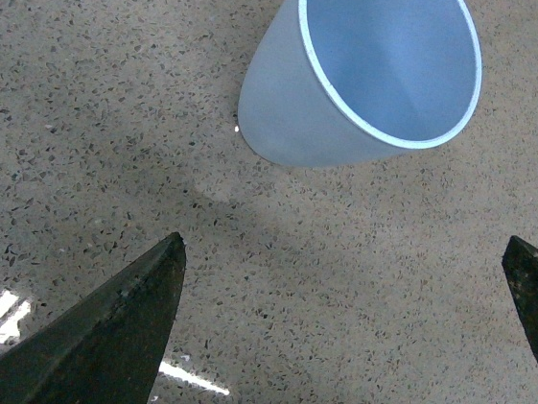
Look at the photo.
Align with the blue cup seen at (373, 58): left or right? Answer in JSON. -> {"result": "right"}
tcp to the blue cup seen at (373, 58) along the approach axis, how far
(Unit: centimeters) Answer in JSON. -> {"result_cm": 11.1}
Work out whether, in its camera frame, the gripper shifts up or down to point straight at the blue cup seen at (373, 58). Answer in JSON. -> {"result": "up"}
